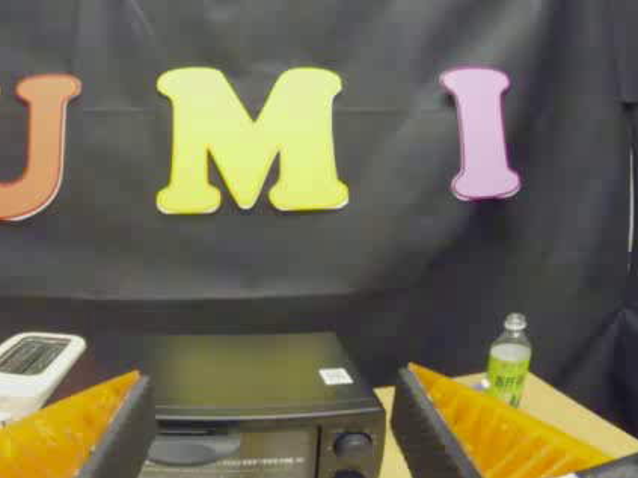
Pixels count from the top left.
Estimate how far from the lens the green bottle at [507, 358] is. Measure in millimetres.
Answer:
611
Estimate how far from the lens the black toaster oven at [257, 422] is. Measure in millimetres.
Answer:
404
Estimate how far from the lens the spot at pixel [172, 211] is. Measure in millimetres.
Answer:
832
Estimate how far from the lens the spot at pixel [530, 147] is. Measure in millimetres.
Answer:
986
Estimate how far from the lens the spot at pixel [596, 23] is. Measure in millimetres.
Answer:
1019
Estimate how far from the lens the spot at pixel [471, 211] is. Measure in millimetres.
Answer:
941
